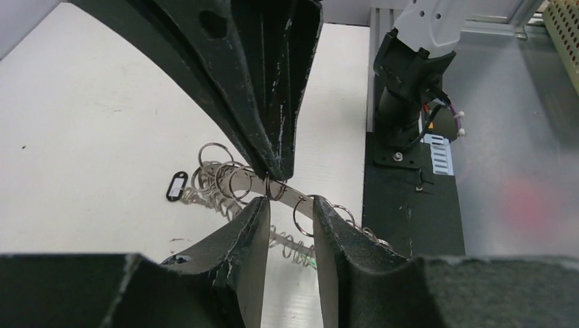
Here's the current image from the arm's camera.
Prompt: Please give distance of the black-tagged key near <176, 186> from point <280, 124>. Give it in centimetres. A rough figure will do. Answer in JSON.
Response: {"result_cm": 32}

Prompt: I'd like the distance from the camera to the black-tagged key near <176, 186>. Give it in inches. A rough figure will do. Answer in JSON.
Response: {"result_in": 16}

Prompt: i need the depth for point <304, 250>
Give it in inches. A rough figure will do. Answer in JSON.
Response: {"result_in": 14}

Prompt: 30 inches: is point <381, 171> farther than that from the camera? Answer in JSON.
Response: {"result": false}

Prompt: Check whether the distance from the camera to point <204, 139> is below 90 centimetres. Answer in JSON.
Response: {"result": true}

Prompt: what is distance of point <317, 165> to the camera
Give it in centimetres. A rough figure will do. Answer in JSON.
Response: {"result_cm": 43}

